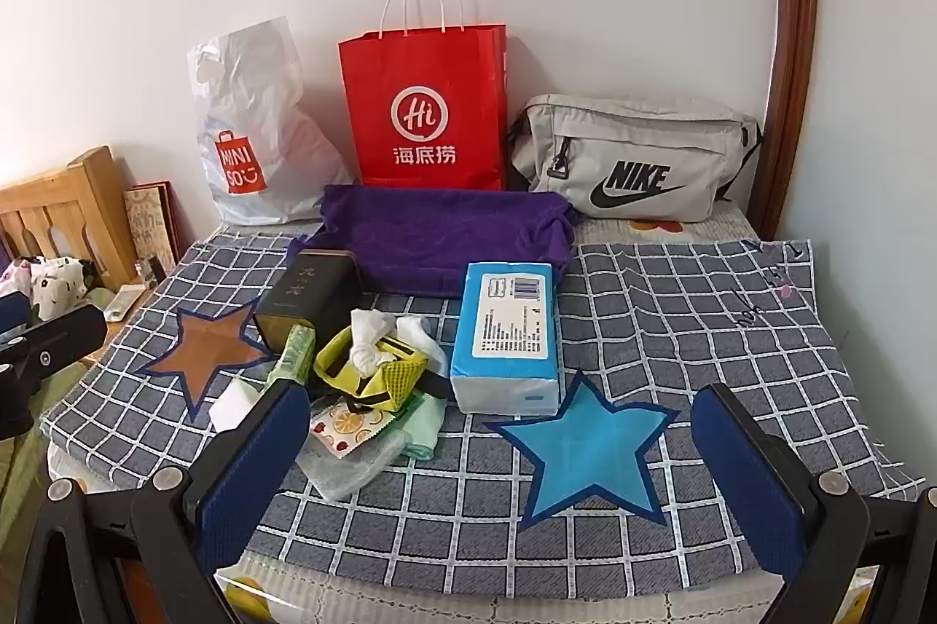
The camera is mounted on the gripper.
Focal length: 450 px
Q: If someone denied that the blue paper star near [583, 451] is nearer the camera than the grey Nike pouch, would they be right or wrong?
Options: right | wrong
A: wrong
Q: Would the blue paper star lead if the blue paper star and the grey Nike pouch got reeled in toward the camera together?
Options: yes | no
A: yes
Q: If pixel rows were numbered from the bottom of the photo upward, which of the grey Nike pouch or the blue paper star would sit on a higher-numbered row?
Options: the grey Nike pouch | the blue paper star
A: the grey Nike pouch
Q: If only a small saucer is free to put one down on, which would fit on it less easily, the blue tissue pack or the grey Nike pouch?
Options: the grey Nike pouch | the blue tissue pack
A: the grey Nike pouch
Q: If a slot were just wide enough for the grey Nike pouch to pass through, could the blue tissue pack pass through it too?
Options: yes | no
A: yes
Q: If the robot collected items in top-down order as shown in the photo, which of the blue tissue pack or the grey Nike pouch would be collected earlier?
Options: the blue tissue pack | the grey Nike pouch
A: the grey Nike pouch
